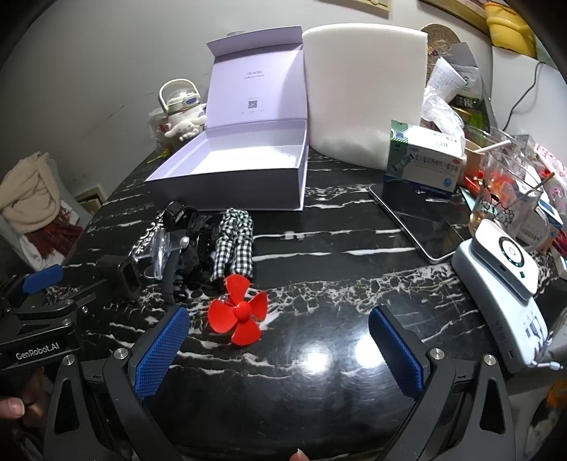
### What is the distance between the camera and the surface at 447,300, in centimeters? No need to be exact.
16 cm

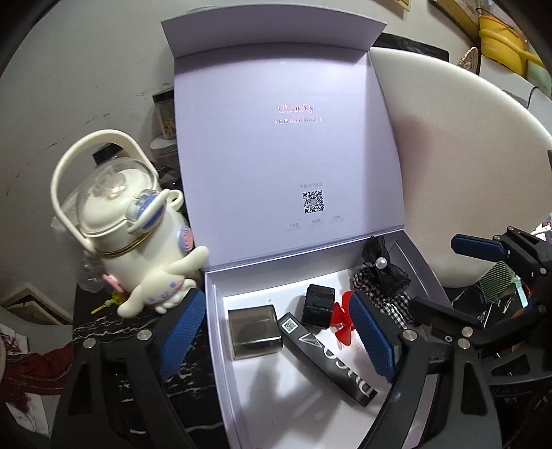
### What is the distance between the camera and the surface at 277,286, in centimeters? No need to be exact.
23 cm

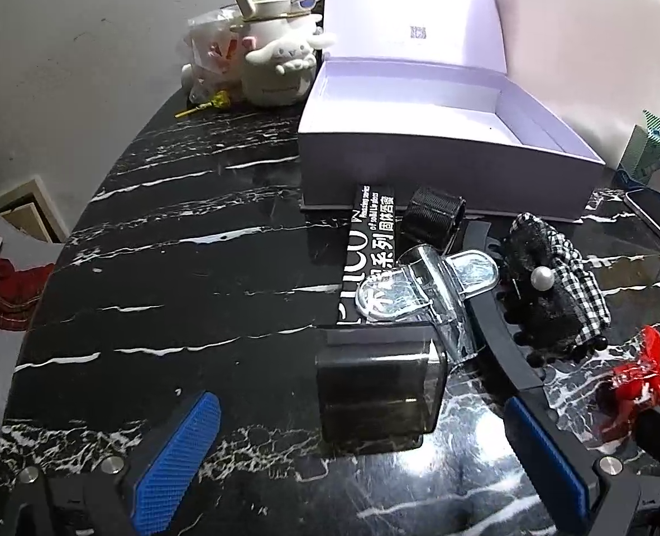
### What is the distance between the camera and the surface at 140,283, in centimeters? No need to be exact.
20 cm

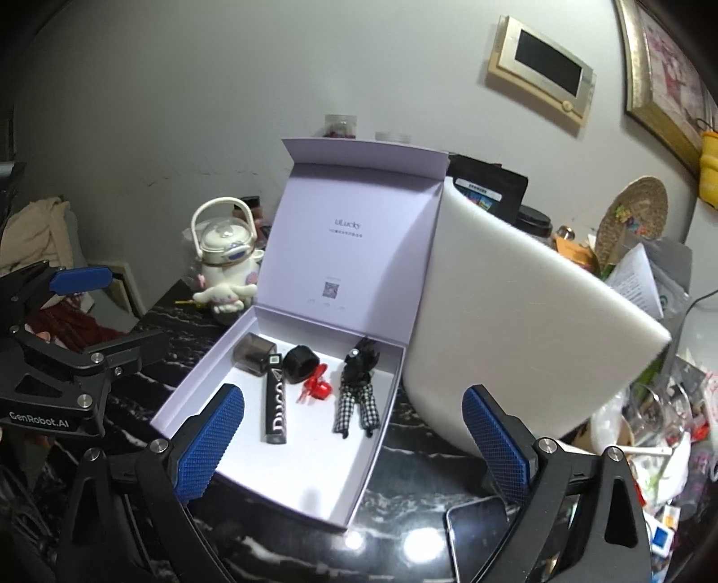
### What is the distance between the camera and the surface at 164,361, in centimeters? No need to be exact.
35 cm

